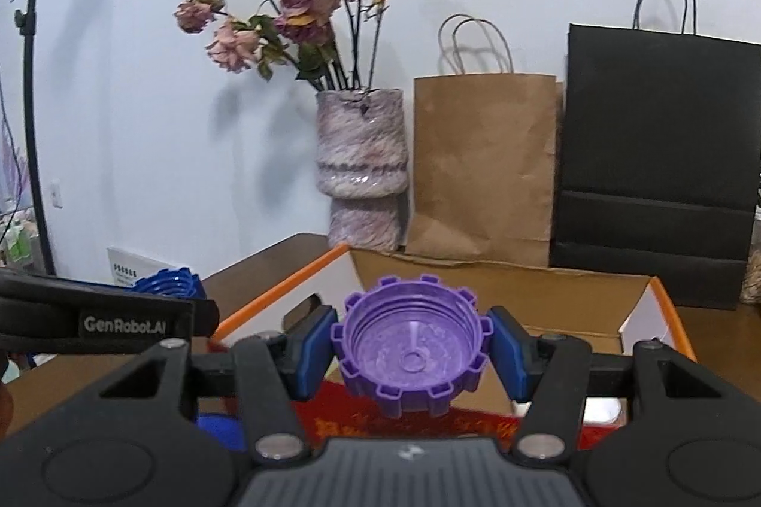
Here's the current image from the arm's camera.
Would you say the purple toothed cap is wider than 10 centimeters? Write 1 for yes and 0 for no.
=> 0
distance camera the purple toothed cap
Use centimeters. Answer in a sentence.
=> The purple toothed cap sits about 14 centimeters away.
